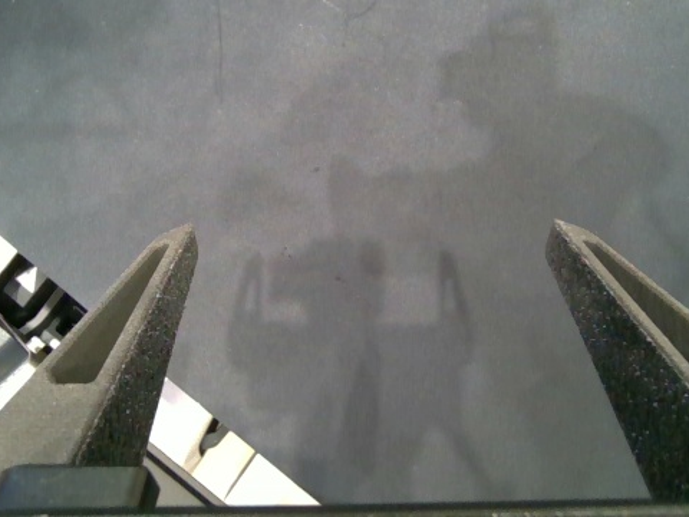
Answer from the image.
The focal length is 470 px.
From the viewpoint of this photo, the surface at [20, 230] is 247 millimetres away.
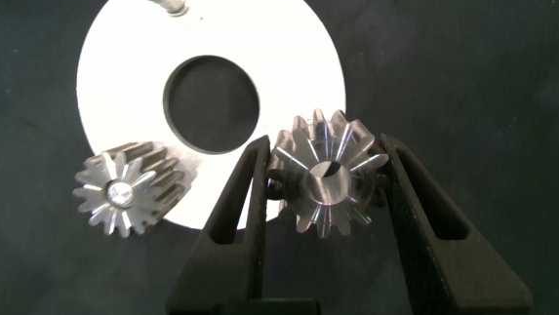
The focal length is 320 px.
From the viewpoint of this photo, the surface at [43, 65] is 173 millimetres away.
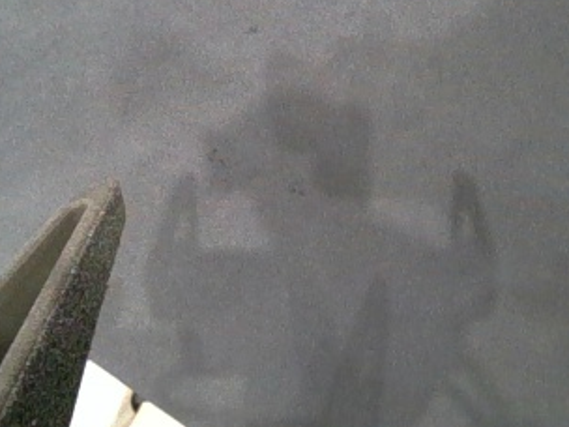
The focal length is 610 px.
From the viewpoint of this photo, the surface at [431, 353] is 230 millimetres away.
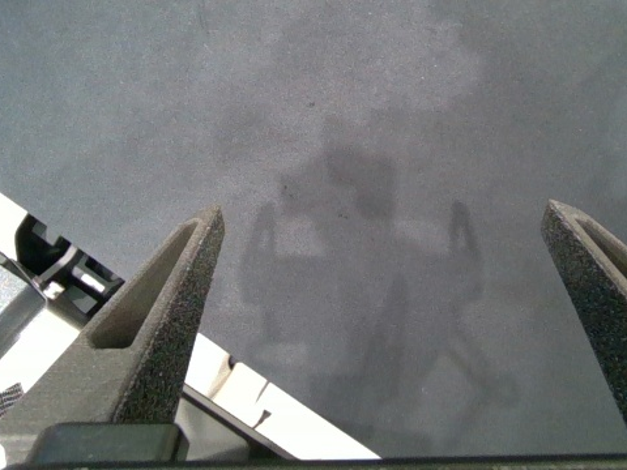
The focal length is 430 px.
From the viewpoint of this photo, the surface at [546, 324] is 222 millimetres away.
